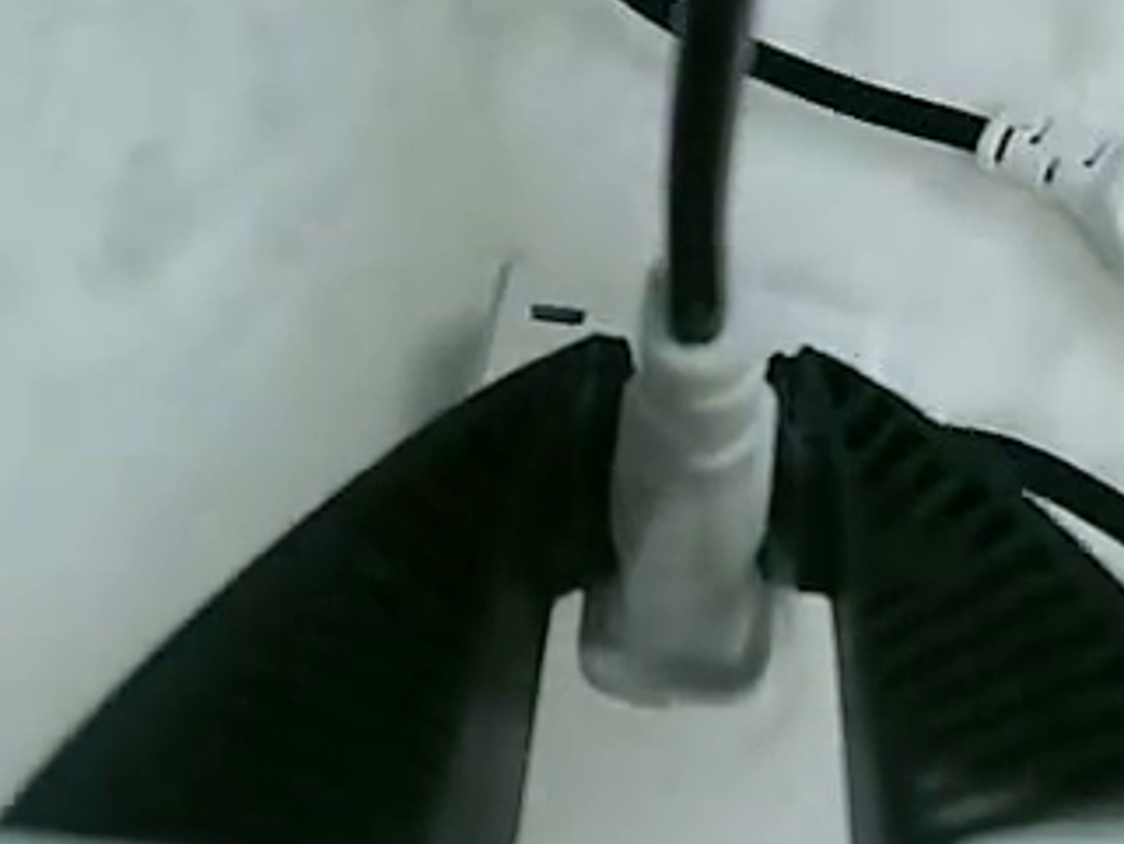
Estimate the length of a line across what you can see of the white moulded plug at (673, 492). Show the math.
Actual span ≈ 1.3 cm
Endpoints: (610, 481), (769, 509)
Span in pixels = √((769 - 610)² + (509 - 481)²) = 161 px
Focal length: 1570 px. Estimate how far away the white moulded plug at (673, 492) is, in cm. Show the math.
Distance = focal length × actual span / span in pixels = 1570 × 1.3 / 161 = 12.7 cm
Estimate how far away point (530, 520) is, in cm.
11.4
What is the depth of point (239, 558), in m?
0.199
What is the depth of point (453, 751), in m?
0.089
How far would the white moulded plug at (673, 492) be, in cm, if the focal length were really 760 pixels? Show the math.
Distance = focal length × actual span / span in pixels = 760 × 1.3 / 161 = 6.1 cm
